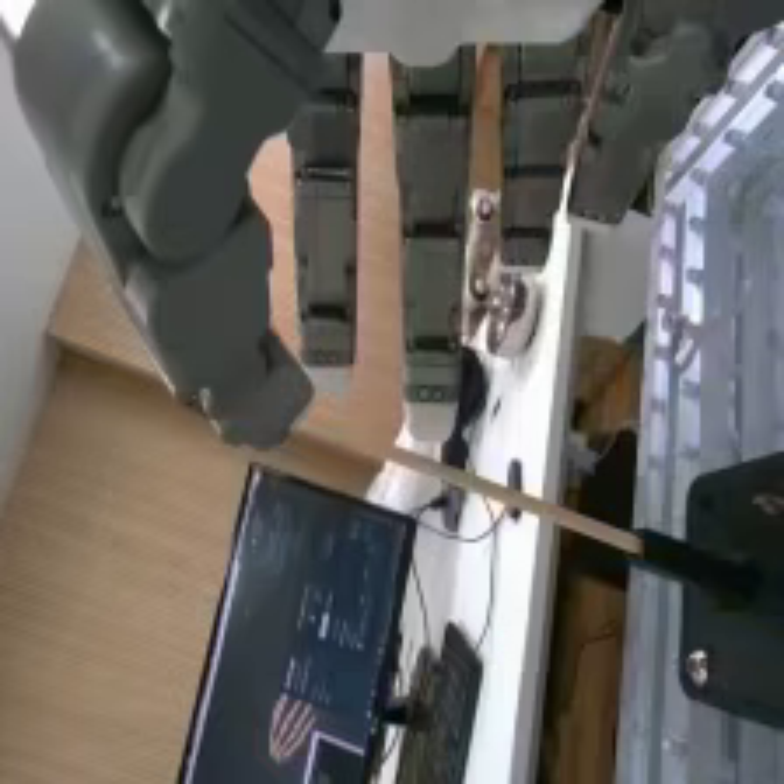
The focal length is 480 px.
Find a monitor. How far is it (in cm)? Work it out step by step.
Pixel: (299, 666)
Endpoints: (214, 624), (392, 665)
Span in pixels = sqrt((392 - 214)^2 + (665 - 624)^2) = 183 px
Physical span ≈ 32.9 cm
Depth = focal length * physical span / span in pixels = 480 * 32.9 / 183 = 86.3 cm
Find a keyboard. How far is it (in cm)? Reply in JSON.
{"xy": [435, 754], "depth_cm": 70.3}
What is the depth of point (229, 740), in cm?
84.1
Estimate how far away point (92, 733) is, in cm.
227.9
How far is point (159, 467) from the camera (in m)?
2.561
